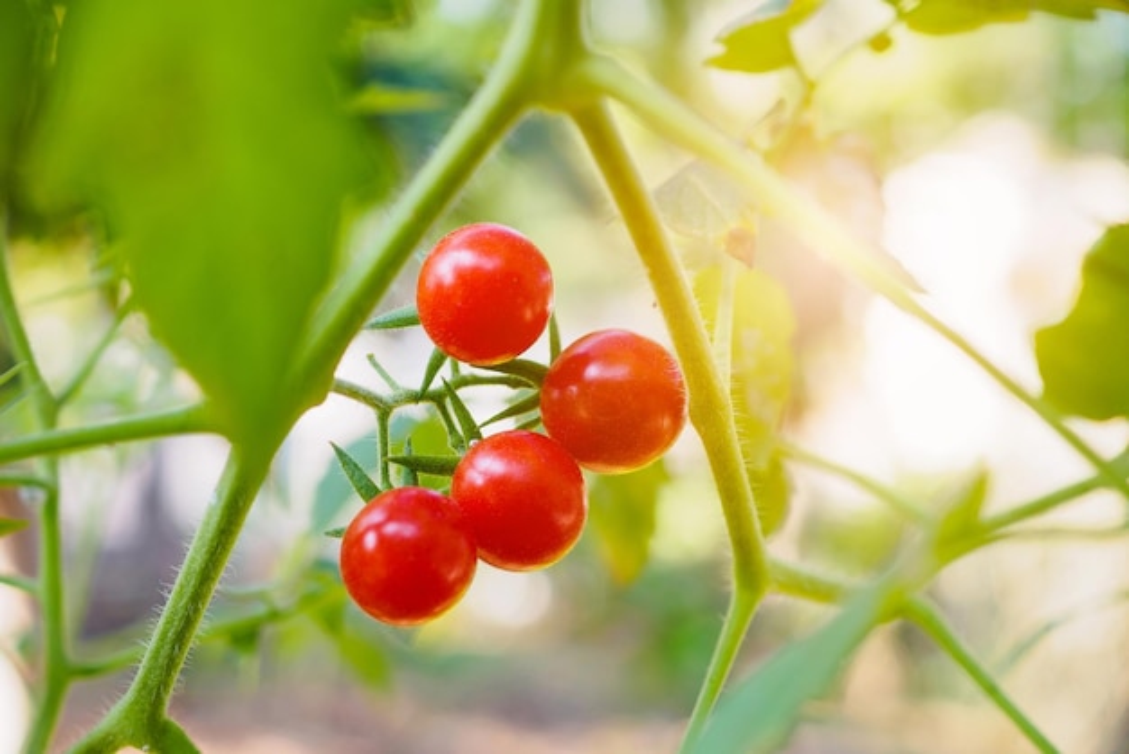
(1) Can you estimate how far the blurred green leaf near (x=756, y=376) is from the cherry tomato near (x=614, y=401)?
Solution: About 85 millimetres
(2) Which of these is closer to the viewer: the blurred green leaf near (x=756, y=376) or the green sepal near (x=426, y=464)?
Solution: The green sepal
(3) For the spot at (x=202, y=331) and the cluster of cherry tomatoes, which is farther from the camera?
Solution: The cluster of cherry tomatoes
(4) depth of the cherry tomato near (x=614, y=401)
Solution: About 267 millimetres
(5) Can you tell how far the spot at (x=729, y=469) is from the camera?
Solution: About 263 millimetres
